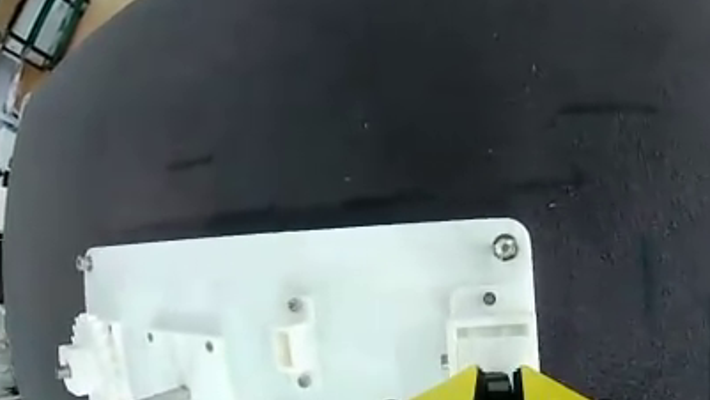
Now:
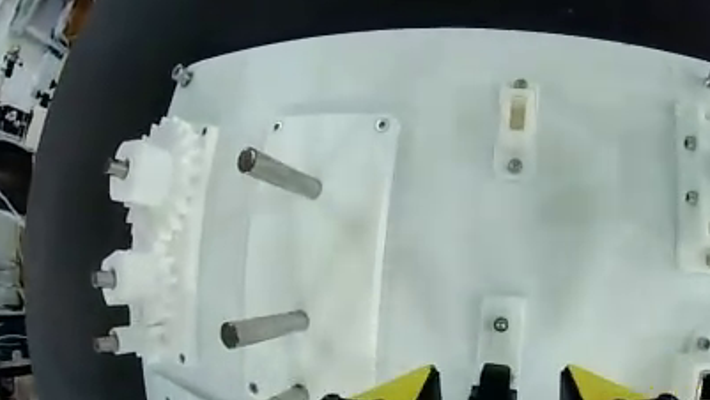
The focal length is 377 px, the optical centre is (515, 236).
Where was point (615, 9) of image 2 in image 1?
[395, 163]
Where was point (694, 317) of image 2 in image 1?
out of view
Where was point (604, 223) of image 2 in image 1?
out of view
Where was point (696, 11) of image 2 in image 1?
[503, 129]
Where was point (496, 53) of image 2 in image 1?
[276, 263]
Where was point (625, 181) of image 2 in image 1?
[401, 386]
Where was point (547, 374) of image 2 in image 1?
out of view
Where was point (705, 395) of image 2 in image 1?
out of view
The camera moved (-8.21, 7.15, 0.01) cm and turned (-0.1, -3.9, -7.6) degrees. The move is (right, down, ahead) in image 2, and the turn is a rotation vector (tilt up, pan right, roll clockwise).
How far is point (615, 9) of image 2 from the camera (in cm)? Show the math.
In image 1: (395, 163)
Lens distortion: too large to triangulate
Depth by eye ≈ 15.0 cm
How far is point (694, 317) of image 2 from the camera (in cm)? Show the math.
In image 1: out of view, so can't triangulate
Depth by eye ≈ 12.9 cm
